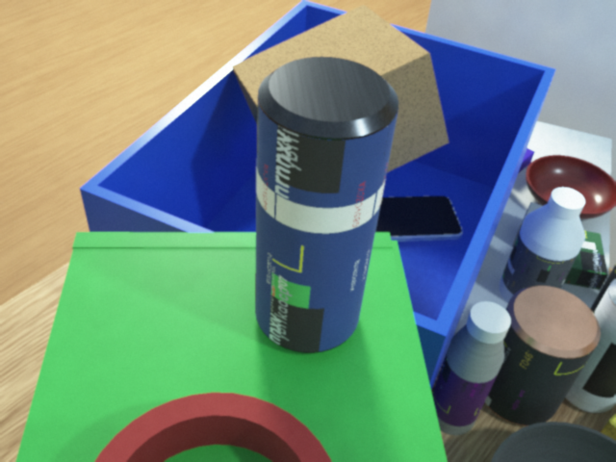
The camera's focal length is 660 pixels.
Q: How much more distant than the can at (319, 196) is the bowl at (575, 178)?
A: 58.3 centimeters
Q: Tell which is farther away: point (329, 48) or the bottle at (471, 368).
A: point (329, 48)
Q: Say whether point (383, 403) sits closer to the lens than point (533, 373) does. Answer yes or no.
A: yes
Q: Range to point (172, 154)?
A: 60.9 centimeters
Q: Compare point (34, 235) with point (141, 418): which one is closer to the camera?
A: point (141, 418)
